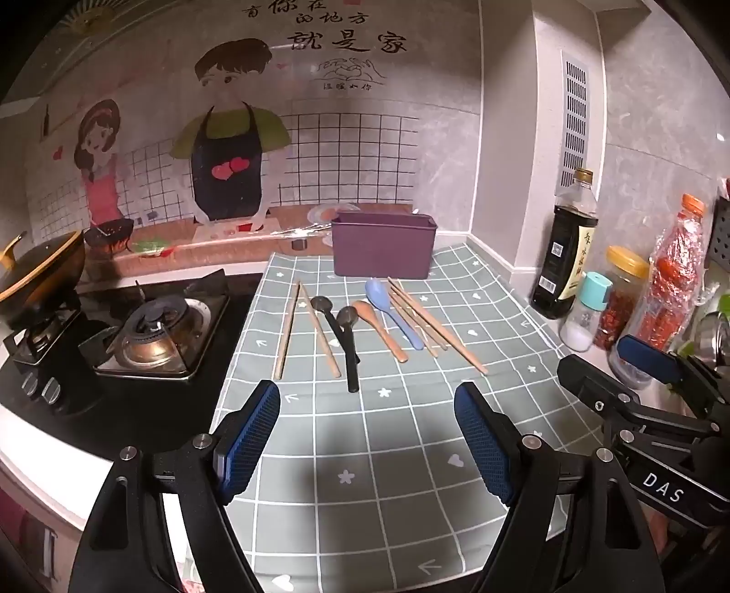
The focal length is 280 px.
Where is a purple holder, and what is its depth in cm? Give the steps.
Location: (371, 243)
Opposite edges: (332, 243), (432, 247)
Size in pixels = sqrt((432 - 332)**2 + (247 - 243)**2) = 100 px
Real size ~ 17.9 cm
Depth = focal length * real size / size in pixels = 280 * 17.9 / 100 = 50.1 cm
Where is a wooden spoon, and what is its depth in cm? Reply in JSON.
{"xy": [366, 311], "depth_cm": 41.5}
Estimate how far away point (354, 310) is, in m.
0.415
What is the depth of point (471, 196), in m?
0.574
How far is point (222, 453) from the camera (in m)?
0.065
